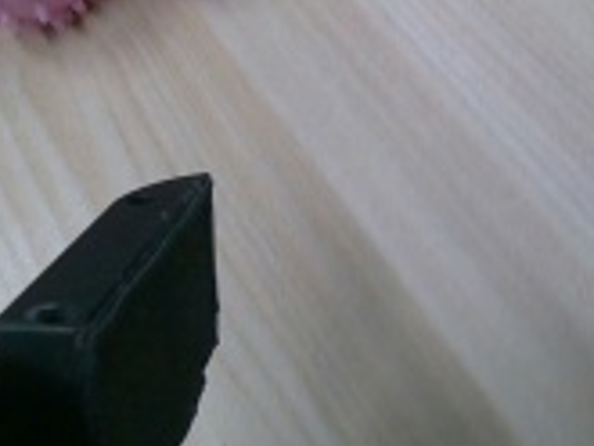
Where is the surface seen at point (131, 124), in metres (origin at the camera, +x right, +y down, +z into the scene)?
(-0.033, -0.021, 0.165)

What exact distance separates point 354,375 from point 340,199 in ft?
0.109

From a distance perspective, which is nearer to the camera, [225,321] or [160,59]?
[225,321]

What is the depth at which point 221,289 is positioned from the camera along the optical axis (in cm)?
14.8

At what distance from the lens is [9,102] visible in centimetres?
17.3

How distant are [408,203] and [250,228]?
1.20 inches

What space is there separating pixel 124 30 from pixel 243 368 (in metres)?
0.080

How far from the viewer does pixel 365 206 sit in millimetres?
148

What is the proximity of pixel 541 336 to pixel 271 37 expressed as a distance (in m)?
0.083

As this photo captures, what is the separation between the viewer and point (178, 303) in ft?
0.279

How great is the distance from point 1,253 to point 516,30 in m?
0.111

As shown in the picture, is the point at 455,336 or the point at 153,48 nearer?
the point at 455,336

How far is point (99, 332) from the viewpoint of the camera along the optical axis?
6.8 cm

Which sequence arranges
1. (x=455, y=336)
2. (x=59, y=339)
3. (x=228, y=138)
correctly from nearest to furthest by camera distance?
(x=59, y=339) → (x=455, y=336) → (x=228, y=138)

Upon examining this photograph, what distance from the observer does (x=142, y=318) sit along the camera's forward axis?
0.250 feet

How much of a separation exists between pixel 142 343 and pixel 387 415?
6.8 cm

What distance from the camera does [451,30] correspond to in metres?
0.159

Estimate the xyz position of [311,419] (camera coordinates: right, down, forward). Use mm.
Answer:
(3, 33, 136)

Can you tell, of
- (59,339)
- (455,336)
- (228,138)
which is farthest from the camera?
(228,138)

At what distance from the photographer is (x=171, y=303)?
0.272 ft

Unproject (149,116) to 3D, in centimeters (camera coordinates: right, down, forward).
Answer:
(-3.0, -2.2, 16.5)

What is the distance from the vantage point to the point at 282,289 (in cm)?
14.6

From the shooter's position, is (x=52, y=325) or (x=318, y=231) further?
(x=318, y=231)
